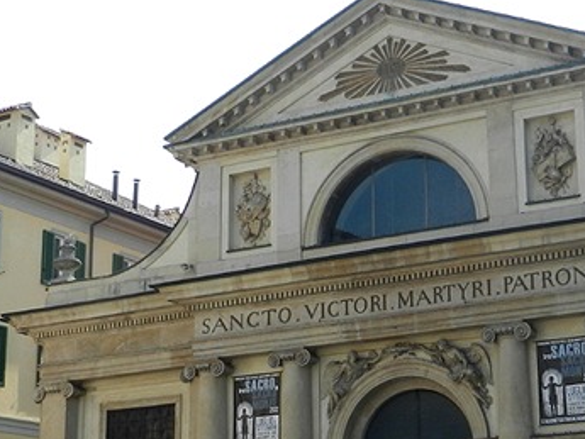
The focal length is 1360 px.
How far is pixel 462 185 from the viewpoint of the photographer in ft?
80.9

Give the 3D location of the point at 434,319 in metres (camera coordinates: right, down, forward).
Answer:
(2.47, 1.74, 23.57)

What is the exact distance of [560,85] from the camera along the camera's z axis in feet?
77.5

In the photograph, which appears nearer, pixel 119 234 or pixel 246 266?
pixel 246 266

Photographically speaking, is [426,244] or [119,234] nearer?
[426,244]

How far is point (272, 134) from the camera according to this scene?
26.3 m

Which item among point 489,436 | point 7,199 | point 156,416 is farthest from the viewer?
point 7,199

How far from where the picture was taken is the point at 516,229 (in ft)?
74.2

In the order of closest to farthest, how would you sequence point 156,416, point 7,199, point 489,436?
point 489,436, point 156,416, point 7,199

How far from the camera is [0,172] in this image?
114 ft

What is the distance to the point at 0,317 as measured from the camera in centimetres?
3199

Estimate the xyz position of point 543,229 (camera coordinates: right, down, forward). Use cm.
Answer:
(414, 16, 2229)

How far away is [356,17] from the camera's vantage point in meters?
25.9

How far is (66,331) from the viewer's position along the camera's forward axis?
28.0m

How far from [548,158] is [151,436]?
9559 mm

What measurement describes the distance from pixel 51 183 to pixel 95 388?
379 inches

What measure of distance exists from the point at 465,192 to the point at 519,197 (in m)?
1.25

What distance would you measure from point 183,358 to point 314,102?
5540 millimetres

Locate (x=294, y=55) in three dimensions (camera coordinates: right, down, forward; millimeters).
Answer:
(46, -3146, 26399)

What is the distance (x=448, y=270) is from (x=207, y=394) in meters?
5.33

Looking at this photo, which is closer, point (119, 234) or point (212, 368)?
point (212, 368)

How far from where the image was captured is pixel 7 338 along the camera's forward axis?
115ft

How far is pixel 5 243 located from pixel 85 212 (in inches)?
120
